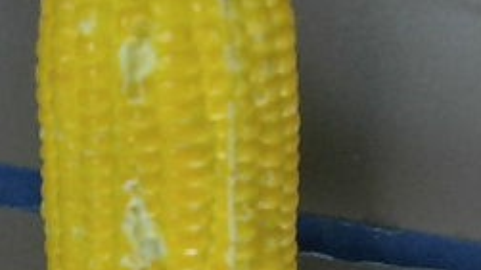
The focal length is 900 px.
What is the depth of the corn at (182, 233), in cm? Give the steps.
Actual size ≈ 5.1 cm
Opposite edges: (45, 233), (296, 233)
Apparent size = 296 − 45 = 251 px
Distance = focal length × actual size / apparent size = 900 × 5.1 / 251 = 18.3 cm
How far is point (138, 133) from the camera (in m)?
0.168
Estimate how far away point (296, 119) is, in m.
0.180
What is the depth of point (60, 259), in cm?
18.1
